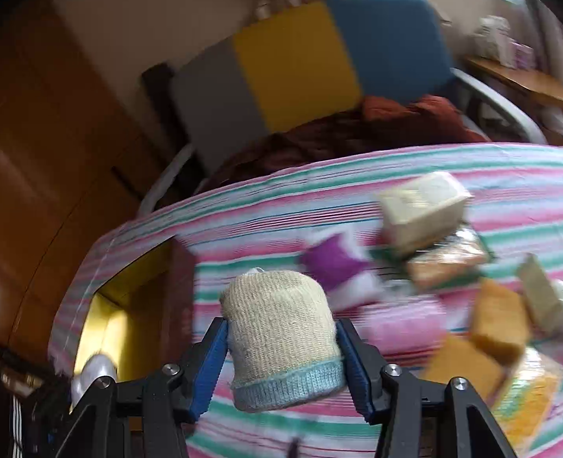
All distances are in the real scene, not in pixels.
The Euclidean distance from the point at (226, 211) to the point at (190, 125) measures 78 cm.
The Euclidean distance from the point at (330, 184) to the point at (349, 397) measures 29 cm.
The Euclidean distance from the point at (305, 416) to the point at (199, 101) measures 110 cm.
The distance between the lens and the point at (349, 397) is 16 cm.
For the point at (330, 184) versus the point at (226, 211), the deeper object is the point at (226, 211).
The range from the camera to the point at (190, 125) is 99 cm.
